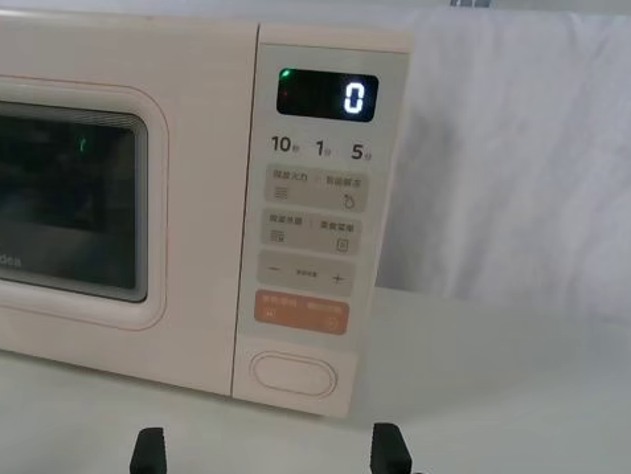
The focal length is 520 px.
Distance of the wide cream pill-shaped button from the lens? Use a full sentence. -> The wide cream pill-shaped button sits 35 cm from the camera.
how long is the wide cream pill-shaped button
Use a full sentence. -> At full length, the wide cream pill-shaped button measures close to 6 cm.
